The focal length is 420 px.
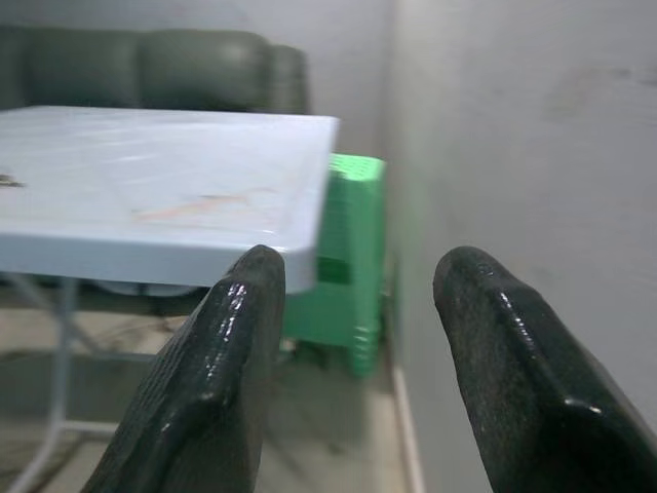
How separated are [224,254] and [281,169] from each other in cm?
25.3

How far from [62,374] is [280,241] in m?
0.76

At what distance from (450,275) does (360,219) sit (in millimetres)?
904

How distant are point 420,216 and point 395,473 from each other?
580mm

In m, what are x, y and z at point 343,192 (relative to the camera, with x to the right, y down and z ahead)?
(0.039, -0.112, 0.973)

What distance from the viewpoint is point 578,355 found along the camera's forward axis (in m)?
0.06

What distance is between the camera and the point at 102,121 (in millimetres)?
877

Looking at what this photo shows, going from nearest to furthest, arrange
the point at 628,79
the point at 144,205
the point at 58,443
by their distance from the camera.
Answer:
the point at 628,79, the point at 144,205, the point at 58,443

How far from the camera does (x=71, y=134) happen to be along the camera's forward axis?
76.3 cm

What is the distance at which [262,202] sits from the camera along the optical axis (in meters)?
0.45

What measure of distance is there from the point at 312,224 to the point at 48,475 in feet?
3.01

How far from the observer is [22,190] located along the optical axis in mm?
451

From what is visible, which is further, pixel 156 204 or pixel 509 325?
pixel 156 204

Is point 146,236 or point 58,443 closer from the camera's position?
point 146,236

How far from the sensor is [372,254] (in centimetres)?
105.0

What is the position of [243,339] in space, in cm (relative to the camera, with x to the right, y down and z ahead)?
(-1.3, 1.5, 6.4)

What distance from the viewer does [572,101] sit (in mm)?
398

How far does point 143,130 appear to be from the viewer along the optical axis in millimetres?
807

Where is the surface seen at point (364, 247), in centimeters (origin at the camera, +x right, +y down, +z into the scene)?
(9.4, 1.5, 103.2)

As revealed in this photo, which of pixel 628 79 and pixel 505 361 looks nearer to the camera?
pixel 505 361

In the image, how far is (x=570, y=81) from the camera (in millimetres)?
400

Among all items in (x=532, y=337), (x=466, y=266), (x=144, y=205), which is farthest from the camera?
(x=144, y=205)
